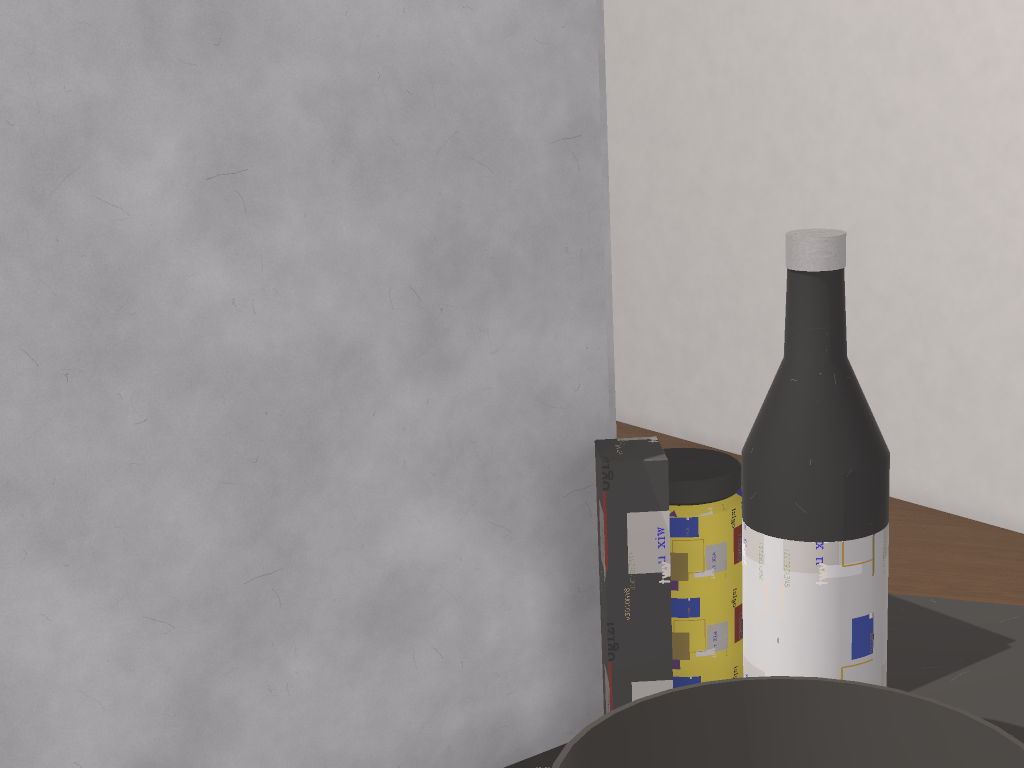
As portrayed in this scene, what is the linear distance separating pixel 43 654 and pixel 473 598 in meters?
0.236

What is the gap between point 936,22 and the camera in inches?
133.30

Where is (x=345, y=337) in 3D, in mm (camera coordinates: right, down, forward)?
(-83, -23, 733)

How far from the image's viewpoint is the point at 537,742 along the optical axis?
852 millimetres

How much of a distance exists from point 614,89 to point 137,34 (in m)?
3.753

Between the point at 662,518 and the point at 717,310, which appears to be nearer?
the point at 662,518

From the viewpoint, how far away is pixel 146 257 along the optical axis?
66.7cm

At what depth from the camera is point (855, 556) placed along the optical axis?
74.8 cm

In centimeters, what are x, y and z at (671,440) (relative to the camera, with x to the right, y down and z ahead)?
(46.7, 16.6, 433.3)

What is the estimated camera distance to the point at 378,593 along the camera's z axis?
771 millimetres

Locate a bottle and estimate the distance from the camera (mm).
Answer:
(815, 493), 738 mm

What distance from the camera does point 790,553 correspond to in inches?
29.53

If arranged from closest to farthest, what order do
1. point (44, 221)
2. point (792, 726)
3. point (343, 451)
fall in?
1. point (44, 221)
2. point (792, 726)
3. point (343, 451)

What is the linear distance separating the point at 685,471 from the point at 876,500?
0.507 ft

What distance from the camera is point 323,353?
72.8 cm

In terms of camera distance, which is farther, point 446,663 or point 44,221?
point 446,663

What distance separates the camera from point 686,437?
432.7cm

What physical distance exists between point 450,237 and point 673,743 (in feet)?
0.902
